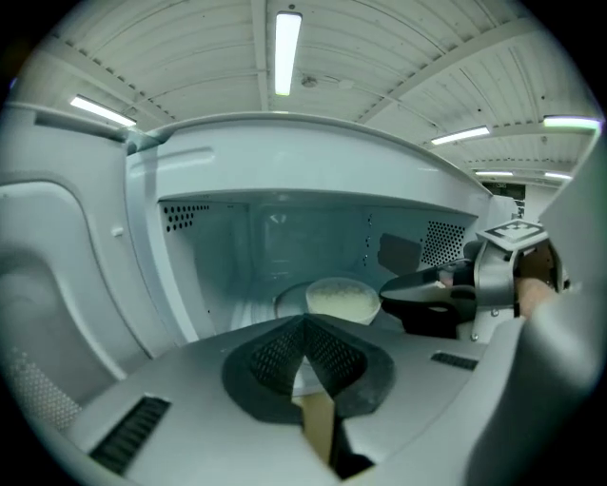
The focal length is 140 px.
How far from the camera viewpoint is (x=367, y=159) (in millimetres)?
64

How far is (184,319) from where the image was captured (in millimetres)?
74

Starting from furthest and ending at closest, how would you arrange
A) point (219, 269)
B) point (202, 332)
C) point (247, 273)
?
point (247, 273)
point (219, 269)
point (202, 332)

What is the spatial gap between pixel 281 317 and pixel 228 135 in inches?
9.06

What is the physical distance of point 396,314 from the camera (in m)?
0.142

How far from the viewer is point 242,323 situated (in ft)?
0.608

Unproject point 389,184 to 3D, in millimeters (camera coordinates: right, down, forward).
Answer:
(48, -32, 70)

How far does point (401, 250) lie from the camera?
24.1cm

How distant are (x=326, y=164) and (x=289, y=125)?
25 millimetres

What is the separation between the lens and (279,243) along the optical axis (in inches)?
13.50

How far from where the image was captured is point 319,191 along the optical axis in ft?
0.222

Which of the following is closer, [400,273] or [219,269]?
[219,269]

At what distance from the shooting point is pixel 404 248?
231mm

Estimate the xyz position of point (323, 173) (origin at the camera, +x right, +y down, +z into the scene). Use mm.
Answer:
(9, -33, 64)

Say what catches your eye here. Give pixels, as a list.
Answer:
- glass turntable (286,303)
- bowl (342,300)

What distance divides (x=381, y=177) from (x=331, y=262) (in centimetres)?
32.4

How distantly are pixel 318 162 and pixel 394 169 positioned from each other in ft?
0.145

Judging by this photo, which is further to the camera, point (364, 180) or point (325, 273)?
point (325, 273)
